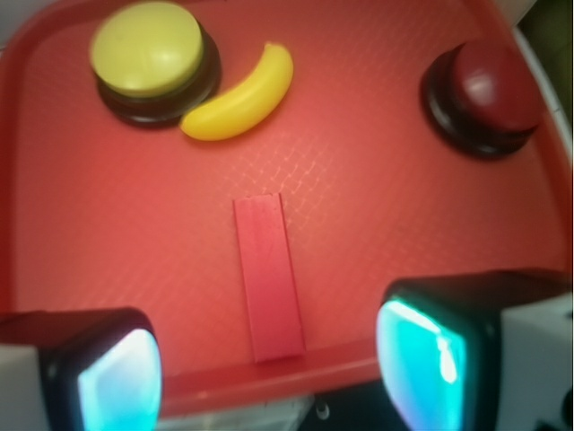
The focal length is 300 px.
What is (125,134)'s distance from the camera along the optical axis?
207 millimetres

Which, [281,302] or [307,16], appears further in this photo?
[307,16]

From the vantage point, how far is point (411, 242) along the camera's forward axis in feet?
0.646

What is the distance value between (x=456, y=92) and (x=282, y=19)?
14.5 centimetres

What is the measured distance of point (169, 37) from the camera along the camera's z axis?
185mm

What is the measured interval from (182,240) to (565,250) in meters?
0.281

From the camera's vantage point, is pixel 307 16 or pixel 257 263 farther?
pixel 307 16

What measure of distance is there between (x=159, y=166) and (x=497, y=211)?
243 mm

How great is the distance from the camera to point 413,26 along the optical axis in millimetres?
235

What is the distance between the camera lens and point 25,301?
0.180 metres

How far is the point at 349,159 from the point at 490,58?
127mm

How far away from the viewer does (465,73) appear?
0.198 meters

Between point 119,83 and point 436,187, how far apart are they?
0.225m

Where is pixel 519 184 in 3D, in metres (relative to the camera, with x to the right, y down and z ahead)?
(0.187, -0.027, 0.210)

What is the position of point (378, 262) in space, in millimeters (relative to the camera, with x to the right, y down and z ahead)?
(69, 28, 193)

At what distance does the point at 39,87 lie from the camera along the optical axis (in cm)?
21.1

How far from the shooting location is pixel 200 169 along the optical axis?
20.3cm

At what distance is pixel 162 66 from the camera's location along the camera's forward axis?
0.605 ft

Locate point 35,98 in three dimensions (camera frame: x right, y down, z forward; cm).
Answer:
(-18.2, -9.3, 20.9)

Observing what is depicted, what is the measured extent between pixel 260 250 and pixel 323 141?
9.1 cm
